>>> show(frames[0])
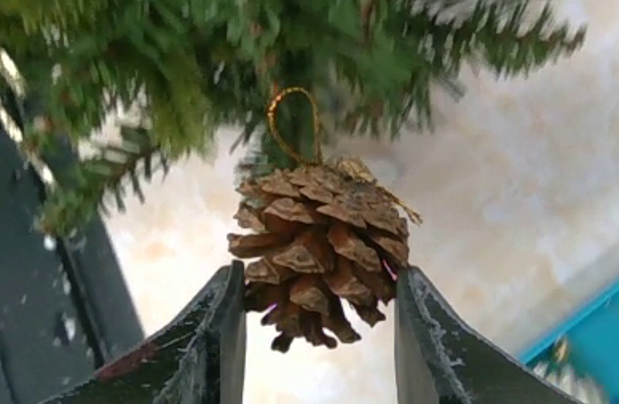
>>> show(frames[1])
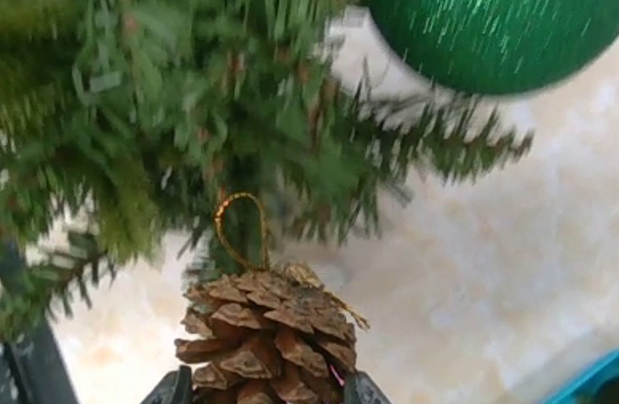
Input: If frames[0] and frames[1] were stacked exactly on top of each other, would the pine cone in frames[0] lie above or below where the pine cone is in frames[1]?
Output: above
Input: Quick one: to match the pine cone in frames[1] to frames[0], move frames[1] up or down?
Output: up
